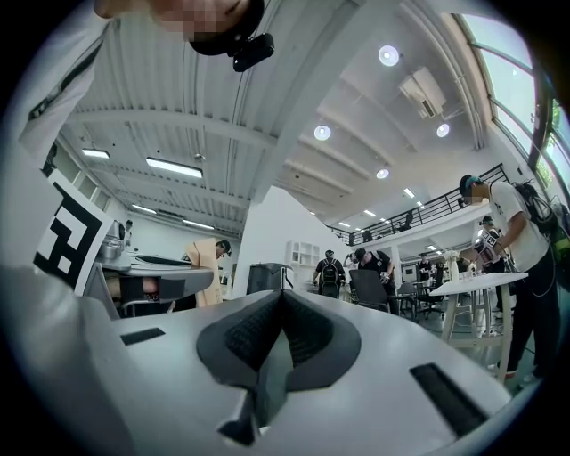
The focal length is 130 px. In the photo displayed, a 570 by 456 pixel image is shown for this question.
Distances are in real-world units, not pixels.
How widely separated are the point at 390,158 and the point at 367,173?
1276 mm

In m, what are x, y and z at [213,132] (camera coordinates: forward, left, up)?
(1.406, 0.930, 1.213)

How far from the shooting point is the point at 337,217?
7499 mm

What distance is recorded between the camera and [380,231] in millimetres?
5762

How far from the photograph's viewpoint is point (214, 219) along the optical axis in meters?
4.24

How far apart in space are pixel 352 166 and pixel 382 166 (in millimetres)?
1481

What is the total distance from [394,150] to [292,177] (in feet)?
15.64

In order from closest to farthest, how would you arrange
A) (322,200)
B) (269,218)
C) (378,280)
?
(378,280)
(269,218)
(322,200)

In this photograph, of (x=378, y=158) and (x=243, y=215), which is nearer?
(x=243, y=215)

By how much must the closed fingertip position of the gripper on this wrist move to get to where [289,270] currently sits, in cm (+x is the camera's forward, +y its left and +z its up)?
(215.5, -7.3, -71.9)

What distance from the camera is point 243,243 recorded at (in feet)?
8.27

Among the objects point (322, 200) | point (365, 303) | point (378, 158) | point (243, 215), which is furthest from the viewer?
point (322, 200)

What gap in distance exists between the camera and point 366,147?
445.2cm

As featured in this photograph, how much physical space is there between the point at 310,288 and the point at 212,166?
135.59 inches

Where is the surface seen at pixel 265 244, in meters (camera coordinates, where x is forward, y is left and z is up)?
(3.099, 0.452, -0.436)

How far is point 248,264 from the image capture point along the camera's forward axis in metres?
2.43

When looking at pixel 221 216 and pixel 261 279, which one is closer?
pixel 261 279

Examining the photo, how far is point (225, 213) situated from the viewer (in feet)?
13.13

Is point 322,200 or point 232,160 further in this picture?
point 322,200

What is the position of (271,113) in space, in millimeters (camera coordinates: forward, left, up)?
(1330, 168, 1350)

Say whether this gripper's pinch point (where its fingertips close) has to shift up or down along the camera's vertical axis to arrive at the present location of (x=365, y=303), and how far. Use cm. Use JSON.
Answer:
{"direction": "down", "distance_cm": 64.2}

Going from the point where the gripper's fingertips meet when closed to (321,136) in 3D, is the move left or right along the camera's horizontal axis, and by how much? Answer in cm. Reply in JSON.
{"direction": "right", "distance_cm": 112.3}

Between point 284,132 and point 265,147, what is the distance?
1.196 ft

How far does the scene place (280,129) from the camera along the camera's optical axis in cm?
151.9

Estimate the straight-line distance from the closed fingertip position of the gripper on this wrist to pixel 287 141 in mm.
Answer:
1713

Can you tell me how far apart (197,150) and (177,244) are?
383.4cm

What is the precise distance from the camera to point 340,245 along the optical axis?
15.568 feet
